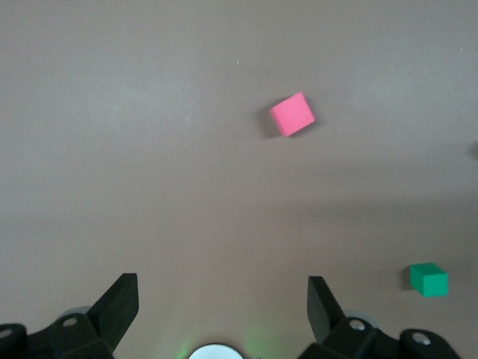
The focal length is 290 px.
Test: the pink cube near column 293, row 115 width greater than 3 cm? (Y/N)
Y.
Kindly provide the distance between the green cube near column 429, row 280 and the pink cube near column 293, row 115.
Around 44.6 cm.
